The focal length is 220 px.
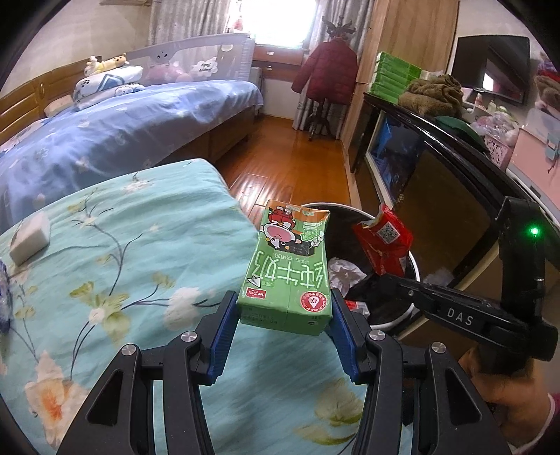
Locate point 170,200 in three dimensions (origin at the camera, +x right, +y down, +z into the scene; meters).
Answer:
(-0.141, -0.050, 0.243)

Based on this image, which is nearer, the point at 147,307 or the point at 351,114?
the point at 147,307

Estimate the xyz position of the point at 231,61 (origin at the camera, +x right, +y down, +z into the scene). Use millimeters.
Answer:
(-422, -1440, 1281)

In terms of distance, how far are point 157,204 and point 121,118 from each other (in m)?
0.49

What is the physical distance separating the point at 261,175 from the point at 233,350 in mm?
1240

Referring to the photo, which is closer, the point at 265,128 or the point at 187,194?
the point at 187,194

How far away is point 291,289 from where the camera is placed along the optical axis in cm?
11.0

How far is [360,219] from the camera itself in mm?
314

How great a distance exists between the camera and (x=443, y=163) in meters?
0.36

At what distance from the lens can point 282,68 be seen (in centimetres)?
184.8

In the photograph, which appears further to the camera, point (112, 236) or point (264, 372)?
point (112, 236)

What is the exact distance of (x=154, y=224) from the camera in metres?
0.21

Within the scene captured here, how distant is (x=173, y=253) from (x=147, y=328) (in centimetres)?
8.0

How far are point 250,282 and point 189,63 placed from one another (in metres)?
2.13

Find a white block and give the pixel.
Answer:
[30,237]

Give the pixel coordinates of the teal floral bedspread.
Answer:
(115, 266)

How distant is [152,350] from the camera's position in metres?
0.07

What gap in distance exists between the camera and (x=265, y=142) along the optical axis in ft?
5.59

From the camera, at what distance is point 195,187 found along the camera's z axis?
26.6cm
